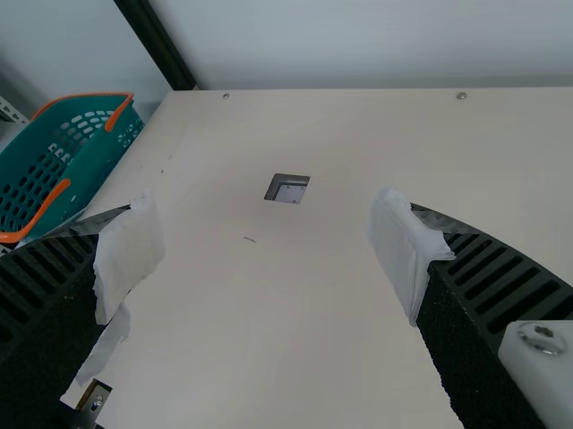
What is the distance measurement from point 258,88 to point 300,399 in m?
0.603

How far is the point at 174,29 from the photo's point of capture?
706mm

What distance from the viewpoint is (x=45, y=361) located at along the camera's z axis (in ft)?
0.226

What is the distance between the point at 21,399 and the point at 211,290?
1.402 feet

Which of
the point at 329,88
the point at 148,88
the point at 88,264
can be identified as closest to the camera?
the point at 88,264

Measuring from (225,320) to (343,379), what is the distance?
165 mm

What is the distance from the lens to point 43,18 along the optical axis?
2.680 feet

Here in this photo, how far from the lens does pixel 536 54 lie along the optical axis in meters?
0.499

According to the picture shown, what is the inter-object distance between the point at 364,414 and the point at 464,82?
51.4 cm

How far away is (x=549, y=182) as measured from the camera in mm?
412

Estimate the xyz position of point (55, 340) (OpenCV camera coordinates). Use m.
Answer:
(-0.048, 0.026, 0.071)

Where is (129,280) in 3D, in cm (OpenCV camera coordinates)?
(-4.3, 1.8, 9.5)

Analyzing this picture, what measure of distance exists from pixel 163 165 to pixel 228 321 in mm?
347

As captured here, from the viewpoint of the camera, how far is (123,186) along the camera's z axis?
664 mm

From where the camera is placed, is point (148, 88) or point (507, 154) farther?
point (148, 88)

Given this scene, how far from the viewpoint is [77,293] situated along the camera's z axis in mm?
78

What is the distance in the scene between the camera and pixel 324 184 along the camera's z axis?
1.694 feet

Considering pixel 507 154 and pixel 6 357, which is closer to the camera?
pixel 6 357

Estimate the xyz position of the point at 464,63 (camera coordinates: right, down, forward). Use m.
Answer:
(0.277, -0.237, 0.545)

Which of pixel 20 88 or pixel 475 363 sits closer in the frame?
pixel 475 363

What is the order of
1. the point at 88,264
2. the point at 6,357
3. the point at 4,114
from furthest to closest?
the point at 4,114
the point at 88,264
the point at 6,357

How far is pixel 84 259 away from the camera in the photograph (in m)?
0.083

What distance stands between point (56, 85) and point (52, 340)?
1.241m
